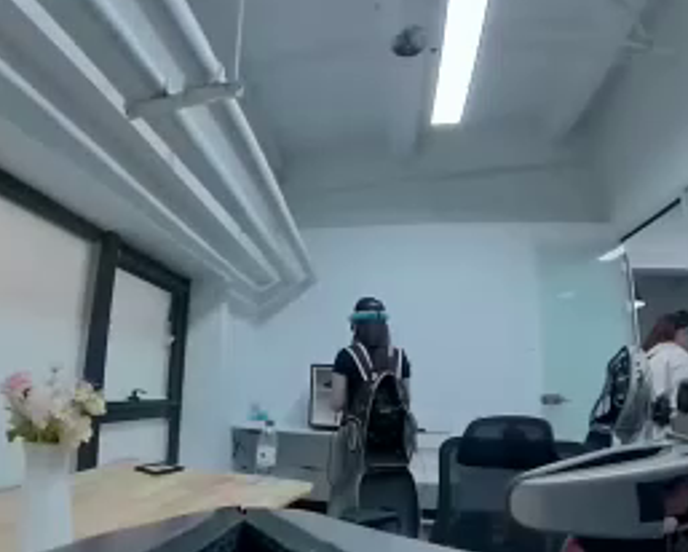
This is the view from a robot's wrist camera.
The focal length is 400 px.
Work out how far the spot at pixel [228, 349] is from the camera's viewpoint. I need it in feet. 9.1 feet
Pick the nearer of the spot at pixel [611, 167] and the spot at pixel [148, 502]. the spot at pixel [148, 502]
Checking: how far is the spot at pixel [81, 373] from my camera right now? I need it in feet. 5.3 feet
